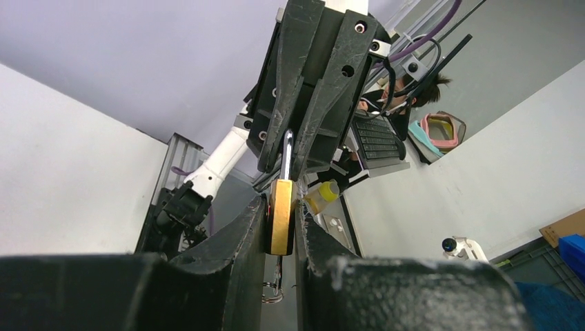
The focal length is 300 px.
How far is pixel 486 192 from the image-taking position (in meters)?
2.115

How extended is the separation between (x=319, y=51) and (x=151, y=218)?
0.586m

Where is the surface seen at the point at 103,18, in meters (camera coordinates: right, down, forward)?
(-0.404, -0.325, 0.637)

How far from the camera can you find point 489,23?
2.574 metres

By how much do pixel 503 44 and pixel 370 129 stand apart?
2.410 meters

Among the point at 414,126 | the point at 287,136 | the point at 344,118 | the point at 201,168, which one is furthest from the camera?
the point at 414,126

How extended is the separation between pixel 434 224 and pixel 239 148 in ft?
7.099

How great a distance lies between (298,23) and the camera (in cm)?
17.2

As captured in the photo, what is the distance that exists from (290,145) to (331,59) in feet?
0.206

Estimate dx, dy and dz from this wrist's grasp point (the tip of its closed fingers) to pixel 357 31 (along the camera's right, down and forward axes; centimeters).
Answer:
(4.3, -9.6, 2.1)

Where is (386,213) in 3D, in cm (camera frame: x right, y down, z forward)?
(86.2, 39.8, 268.4)

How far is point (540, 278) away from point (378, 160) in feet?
5.207

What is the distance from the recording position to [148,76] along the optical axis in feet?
2.408

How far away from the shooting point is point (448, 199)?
230.6cm

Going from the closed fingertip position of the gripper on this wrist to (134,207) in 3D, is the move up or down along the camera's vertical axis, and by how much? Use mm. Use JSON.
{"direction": "down", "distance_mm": 65}

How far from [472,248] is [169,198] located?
85.0 cm

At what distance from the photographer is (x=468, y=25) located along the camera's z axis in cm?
273.0

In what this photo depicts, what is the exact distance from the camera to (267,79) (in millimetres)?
188

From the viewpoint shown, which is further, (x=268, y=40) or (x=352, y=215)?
(x=352, y=215)

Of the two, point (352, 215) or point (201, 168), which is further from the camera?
point (352, 215)

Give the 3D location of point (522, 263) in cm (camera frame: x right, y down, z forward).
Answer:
(138.0, 55.9, 175.6)

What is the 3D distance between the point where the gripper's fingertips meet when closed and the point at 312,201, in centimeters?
83.7

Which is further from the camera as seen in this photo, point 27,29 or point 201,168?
point 27,29

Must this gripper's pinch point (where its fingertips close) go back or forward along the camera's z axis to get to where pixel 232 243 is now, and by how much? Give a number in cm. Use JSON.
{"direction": "back", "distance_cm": 6.3}

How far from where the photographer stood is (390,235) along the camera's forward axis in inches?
100.99

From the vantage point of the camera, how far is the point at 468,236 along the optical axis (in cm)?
208.4

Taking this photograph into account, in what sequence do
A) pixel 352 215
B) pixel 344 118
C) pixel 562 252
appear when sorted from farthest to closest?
pixel 352 215 > pixel 562 252 > pixel 344 118
